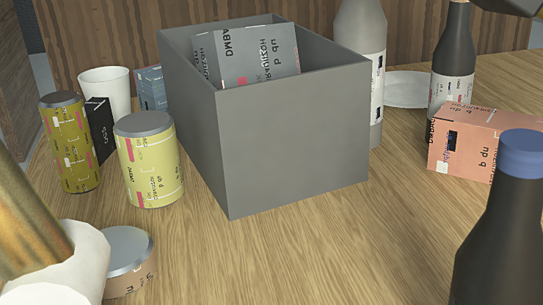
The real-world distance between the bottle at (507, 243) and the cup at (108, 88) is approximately 676 millimetres.
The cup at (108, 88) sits 821 millimetres from the camera.
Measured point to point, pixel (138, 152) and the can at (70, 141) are 109 millimetres apart.
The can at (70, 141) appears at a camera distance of 660 millimetres.
